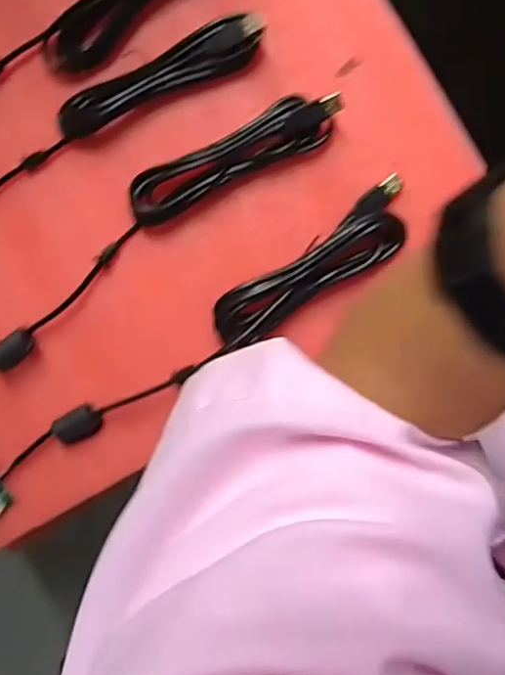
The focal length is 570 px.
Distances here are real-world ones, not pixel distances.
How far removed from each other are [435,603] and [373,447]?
0.045 meters

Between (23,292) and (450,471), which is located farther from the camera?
(23,292)

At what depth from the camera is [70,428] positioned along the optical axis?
42.5 cm

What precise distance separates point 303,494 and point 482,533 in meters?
0.053

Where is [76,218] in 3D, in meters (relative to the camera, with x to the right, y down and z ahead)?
(-0.126, -0.086, 0.396)

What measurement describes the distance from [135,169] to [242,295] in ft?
0.382

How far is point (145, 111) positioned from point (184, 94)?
3.0cm

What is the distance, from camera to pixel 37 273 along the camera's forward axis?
409 mm

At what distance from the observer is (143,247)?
401 mm

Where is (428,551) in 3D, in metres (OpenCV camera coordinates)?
(0.050, 0.059, 0.180)

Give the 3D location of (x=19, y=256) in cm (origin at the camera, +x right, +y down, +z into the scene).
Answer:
(-17.0, -6.1, 40.8)

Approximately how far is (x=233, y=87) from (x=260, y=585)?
0.325 metres

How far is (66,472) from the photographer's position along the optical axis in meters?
0.446

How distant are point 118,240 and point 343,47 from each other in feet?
0.687

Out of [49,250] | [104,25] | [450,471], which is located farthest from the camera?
[49,250]

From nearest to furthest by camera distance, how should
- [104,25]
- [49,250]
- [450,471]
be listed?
[450,471]
[104,25]
[49,250]

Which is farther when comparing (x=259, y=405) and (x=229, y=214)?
(x=229, y=214)

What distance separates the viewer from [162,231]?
15.84 inches

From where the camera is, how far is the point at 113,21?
1.166 feet

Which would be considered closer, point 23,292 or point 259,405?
point 259,405

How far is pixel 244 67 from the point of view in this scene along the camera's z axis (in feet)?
1.248

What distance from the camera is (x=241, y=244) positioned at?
40.1 cm

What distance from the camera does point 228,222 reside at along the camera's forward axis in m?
0.401
